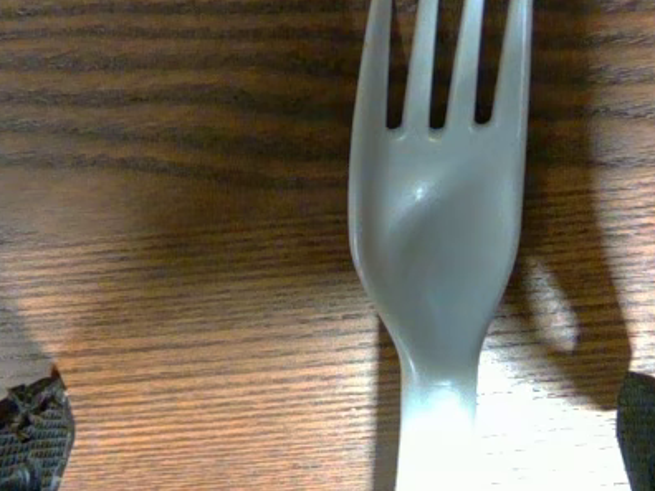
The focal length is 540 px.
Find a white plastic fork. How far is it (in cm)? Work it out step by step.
Position in the image: (437, 179)
Edge pixels: (349, 215), (520, 224)
Size in pixels = sqrt((520 - 349)**2 + (224 - 215)**2) = 171 px
True size ~ 2.6 cm
Depth = focal length * true size / size in pixels = 540 * 2.6 / 171 = 8.2 cm
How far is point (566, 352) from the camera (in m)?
0.096
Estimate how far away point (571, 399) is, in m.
0.099
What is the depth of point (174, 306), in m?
0.090
